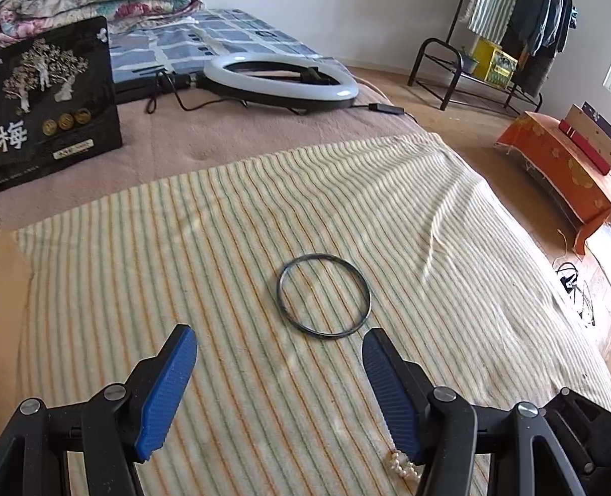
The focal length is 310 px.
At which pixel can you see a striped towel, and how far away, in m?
[225,236], 0.234 m

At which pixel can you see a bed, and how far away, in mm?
[185, 156], 298 mm

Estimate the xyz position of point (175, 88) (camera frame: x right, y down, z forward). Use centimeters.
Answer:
(-18.5, -23.6, 38.1)

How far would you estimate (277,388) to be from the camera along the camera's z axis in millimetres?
172

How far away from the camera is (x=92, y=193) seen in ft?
0.777

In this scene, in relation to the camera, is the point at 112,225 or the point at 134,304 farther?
the point at 112,225

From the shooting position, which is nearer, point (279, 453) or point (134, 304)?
point (279, 453)

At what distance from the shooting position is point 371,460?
0.154 metres

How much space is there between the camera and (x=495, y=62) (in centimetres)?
149.6

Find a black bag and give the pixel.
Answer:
(23,111)

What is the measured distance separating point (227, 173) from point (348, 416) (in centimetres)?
23.1

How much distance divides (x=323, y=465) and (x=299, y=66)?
595 mm

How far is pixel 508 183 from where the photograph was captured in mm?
1196

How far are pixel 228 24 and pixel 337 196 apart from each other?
3.211ft

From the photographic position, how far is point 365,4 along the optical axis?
1.376 meters

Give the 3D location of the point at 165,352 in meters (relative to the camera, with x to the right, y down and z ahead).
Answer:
(-0.045, 0.034, 0.090)

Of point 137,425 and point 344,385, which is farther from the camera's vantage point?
point 344,385

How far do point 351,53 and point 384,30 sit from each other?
28.5 centimetres

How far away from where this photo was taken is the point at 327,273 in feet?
0.764

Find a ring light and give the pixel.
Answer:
[280,81]

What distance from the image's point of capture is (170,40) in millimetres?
632
